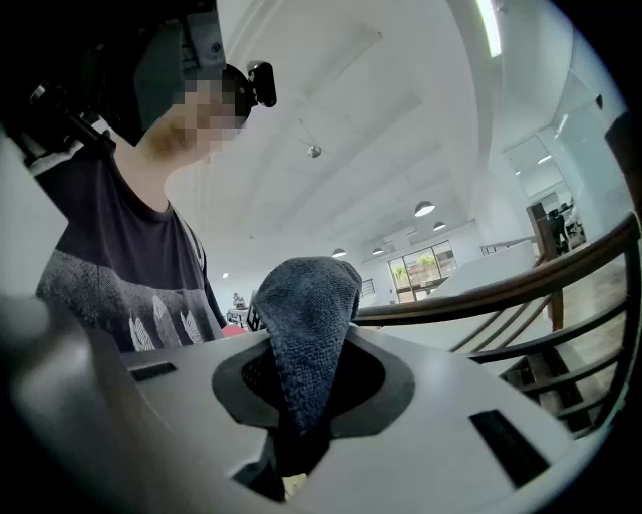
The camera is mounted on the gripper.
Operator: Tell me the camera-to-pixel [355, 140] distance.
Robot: ~2.49 m
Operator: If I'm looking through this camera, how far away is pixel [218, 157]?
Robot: ~2.20 m
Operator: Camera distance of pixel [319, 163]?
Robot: ~2.89 m
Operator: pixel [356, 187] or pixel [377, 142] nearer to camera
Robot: Pixel [377, 142]
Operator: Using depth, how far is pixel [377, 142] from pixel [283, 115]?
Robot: ~1.88 m
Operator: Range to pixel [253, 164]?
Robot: ~2.58 m
